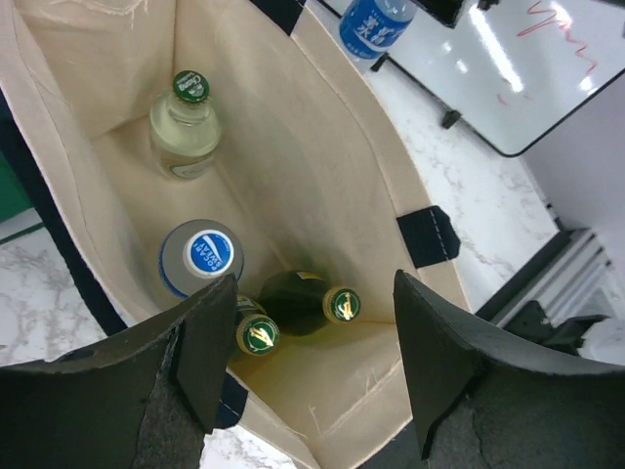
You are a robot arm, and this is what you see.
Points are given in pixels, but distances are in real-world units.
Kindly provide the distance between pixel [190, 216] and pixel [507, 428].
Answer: Around 415 mm.
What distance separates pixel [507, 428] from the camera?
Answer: Around 62 mm.
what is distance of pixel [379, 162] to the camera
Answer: Around 266 mm.
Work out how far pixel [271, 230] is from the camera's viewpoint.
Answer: Around 420 mm.
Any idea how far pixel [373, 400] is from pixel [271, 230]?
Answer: Around 231 mm.
